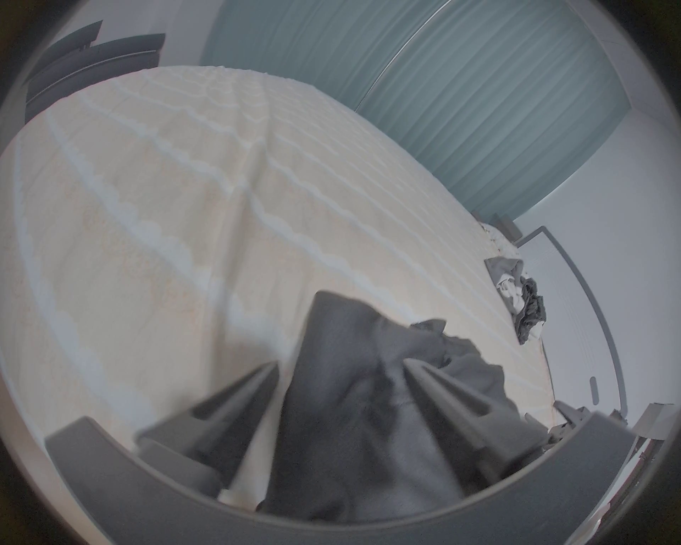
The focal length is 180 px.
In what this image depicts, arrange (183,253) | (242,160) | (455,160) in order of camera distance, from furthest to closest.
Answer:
(455,160), (242,160), (183,253)

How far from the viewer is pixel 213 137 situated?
148 millimetres

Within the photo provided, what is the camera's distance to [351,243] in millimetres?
181

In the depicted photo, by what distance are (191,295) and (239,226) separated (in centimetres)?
5.9

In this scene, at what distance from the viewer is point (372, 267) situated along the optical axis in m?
0.18

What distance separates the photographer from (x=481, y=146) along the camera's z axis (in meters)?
1.02

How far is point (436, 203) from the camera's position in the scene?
54.1 centimetres

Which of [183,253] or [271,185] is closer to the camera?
[183,253]

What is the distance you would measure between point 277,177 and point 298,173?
0.108 feet

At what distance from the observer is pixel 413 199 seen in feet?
1.29

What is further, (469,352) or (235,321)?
(469,352)

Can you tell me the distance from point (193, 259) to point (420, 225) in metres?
0.35

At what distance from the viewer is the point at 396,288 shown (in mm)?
186

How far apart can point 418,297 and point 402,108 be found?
59.38 inches

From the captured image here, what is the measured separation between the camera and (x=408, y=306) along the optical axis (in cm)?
18.1

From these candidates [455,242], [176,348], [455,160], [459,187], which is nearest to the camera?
[176,348]

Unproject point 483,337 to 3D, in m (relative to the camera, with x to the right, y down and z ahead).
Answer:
(0.250, 0.113, 0.258)

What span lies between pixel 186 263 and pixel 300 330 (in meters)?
0.08

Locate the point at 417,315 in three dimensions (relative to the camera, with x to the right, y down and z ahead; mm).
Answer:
(82, 45, 183)

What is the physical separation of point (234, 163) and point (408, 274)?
22.2 cm

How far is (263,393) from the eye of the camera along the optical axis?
73mm

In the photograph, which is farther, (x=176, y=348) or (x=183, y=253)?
(x=183, y=253)

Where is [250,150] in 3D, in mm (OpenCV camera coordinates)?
(-95, -132, 165)
